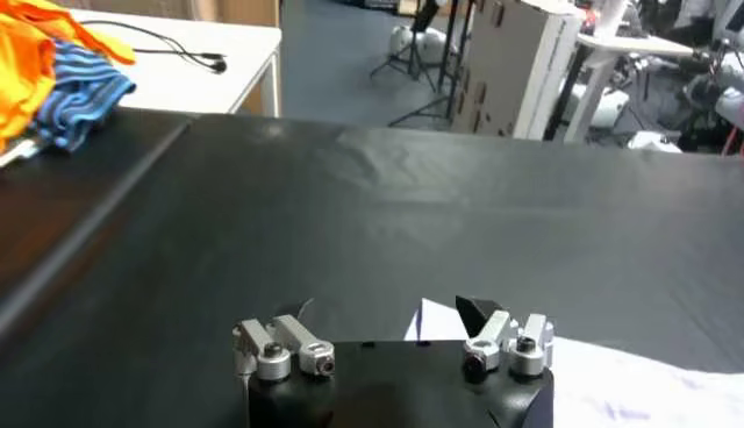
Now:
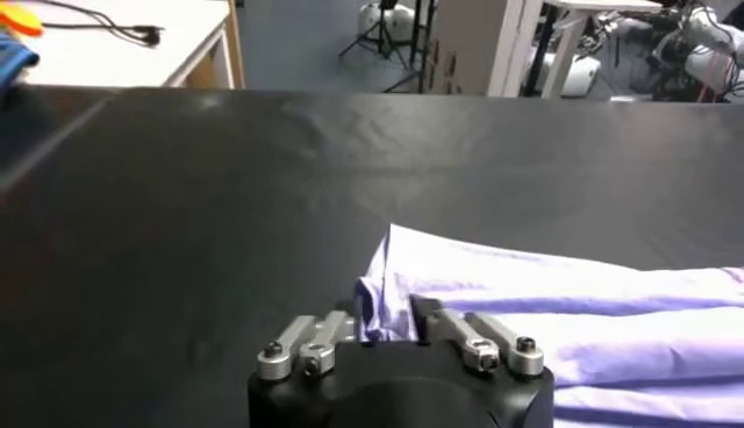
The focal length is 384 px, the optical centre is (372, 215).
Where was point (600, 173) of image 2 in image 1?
[624, 219]
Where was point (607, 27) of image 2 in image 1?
[637, 64]
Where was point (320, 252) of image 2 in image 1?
[378, 275]
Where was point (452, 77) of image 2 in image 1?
[482, 105]
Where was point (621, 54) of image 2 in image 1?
[650, 87]
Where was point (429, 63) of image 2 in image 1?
[459, 89]
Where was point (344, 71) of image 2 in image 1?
[374, 91]
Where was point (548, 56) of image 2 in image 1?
[577, 87]
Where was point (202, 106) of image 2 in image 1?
[268, 134]
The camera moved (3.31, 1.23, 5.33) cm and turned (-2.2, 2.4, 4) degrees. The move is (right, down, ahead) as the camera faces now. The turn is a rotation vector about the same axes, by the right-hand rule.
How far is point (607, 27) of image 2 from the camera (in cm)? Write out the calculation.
Match in image 1: (637, 64)
Lens distortion: small
With the camera's turn undone = (637, 64) rotated by (2.2, -2.4, -4) degrees = (607, 34)
Shift in y = 34 - 27 = 7 px, too small to triangulate
Depth ≈ 190.1 cm
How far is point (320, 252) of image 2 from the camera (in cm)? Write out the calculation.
Match in image 1: (378, 275)
Lens distortion: small
With the camera's turn undone = (378, 275) rotated by (2.2, -2.4, -4) degrees = (366, 260)
Shift in x = 366 - 320 = 46 px
Pixels from centre = 366 - 372 = -6 px
Depth = (focal length · move right - pixels from centre · move ahead) / shift = (384 · 3.31 - (-6) · 5.33) / 46 = (1271.04 - (-31.98)) / 46 = 1303.02 / 46 = 28.3 cm
